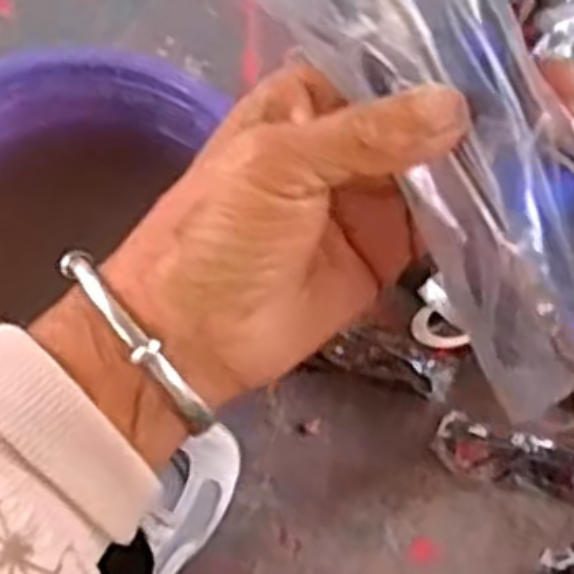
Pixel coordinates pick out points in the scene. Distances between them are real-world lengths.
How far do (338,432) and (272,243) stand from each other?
0.537 m

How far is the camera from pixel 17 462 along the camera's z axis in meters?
0.281

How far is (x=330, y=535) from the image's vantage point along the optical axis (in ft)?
2.562

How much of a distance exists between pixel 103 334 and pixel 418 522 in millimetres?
537

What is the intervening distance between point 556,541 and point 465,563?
69mm

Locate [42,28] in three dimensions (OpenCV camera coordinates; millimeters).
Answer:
(-208, -222, 937)

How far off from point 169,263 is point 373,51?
0.265 feet

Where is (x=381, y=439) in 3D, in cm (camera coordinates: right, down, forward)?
(7.2, 11.4, 80.3)

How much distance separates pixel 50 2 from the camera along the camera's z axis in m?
0.938

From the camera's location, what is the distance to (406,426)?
0.802 meters

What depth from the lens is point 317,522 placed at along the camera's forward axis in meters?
0.786

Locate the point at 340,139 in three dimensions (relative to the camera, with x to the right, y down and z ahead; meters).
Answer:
(0.014, -0.039, 0.281)

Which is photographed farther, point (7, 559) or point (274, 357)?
point (274, 357)

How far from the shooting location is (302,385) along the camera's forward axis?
81.6 cm

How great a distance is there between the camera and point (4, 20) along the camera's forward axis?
0.944 metres

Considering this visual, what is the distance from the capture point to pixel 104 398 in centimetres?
29.5

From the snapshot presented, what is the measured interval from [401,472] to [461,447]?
0.057 meters

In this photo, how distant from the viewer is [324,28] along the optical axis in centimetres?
30.5

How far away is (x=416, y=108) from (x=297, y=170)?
36 millimetres
